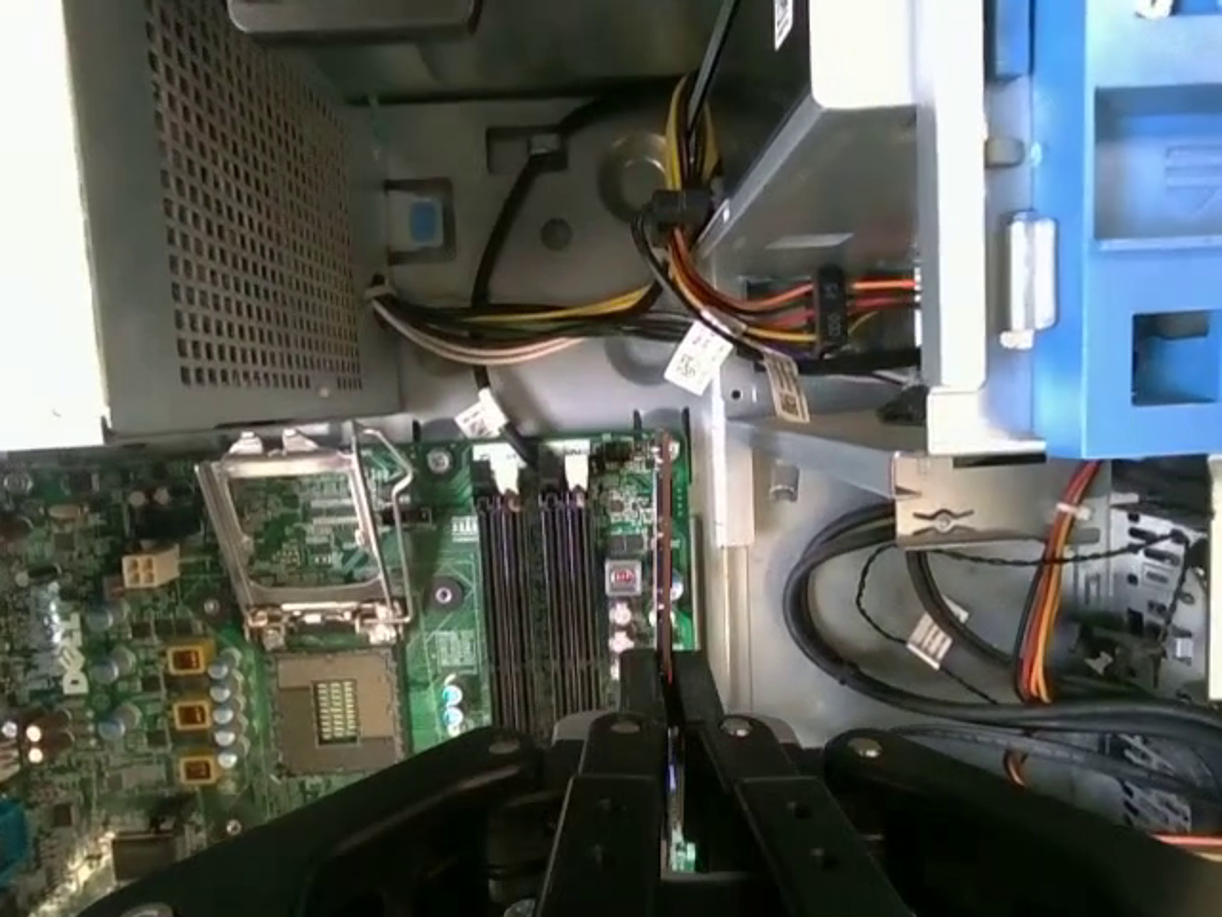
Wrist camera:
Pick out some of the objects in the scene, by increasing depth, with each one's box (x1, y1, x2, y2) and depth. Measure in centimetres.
- black cable: [678, 0, 745, 149]; 18.4 cm
- black cable: [674, 78, 705, 189]; 19.8 cm
- colorful wire bundle: [1016, 462, 1102, 703]; 20.2 cm
- black cable: [783, 531, 1222, 747]; 21.0 cm
- black cable: [792, 348, 920, 376]; 22.5 cm
- black cable: [905, 550, 1010, 669]; 23.2 cm
- black cable: [890, 724, 1222, 808]; 23.4 cm
- black cable: [472, 365, 538, 472]; 23.4 cm
- black cable: [472, 90, 664, 306]; 23.9 cm
- green computer motherboard: [0, 434, 661, 917]; 24.4 cm
- black cable: [819, 502, 894, 541]; 24.9 cm

